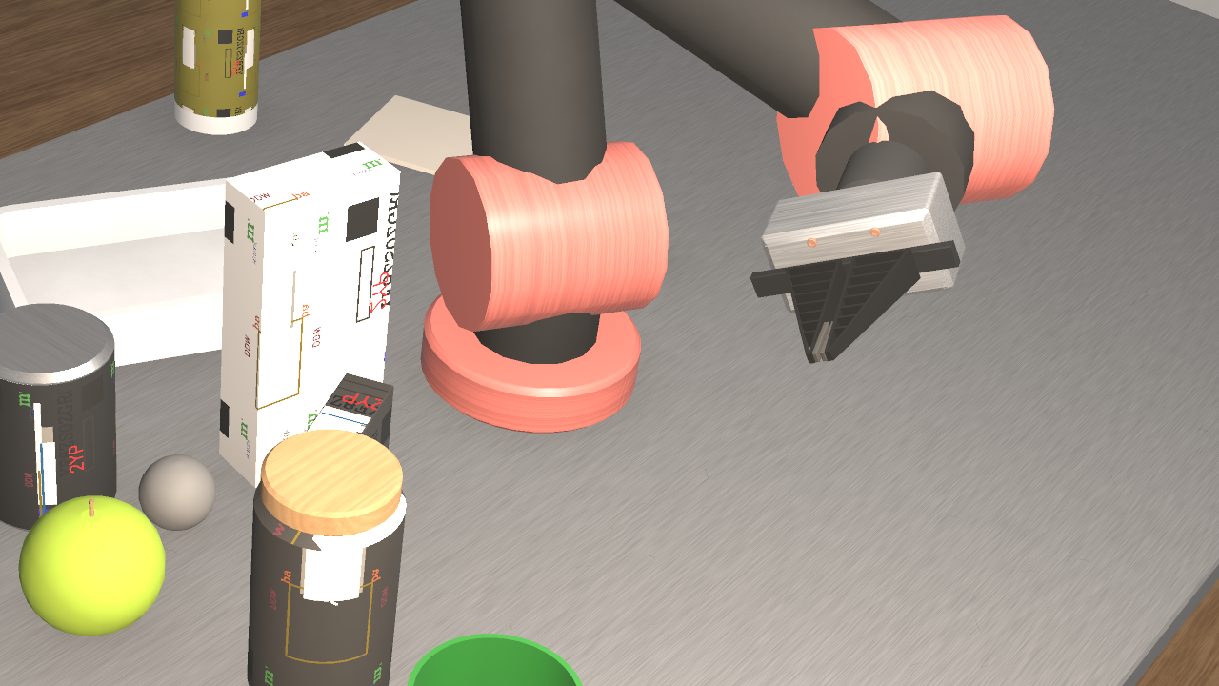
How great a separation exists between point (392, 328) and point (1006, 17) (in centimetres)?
45.0

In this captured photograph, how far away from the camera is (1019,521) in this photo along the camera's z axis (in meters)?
1.18

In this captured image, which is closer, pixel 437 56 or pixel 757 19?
pixel 757 19

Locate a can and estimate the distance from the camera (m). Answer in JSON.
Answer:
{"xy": [54, 410], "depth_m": 1.001}

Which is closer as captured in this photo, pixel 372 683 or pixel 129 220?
pixel 372 683

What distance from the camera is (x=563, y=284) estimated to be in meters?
1.14

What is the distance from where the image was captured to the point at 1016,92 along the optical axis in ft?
3.45

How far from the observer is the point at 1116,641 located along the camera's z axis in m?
1.10

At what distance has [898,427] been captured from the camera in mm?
1247

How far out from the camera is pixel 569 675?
0.90 metres

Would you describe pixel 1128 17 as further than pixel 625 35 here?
Yes

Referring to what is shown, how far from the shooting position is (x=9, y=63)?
10.269 ft

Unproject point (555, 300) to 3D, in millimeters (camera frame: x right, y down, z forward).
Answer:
(-33, -26, 1150)

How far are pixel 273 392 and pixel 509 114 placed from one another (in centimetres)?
21.9

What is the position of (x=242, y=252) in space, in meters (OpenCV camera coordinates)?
(-0.201, -0.050, 1.033)

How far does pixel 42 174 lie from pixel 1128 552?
79.7cm

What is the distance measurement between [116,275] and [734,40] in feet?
1.51

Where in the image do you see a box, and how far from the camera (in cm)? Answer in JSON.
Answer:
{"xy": [302, 292], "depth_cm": 105.1}

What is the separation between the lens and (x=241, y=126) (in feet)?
4.76
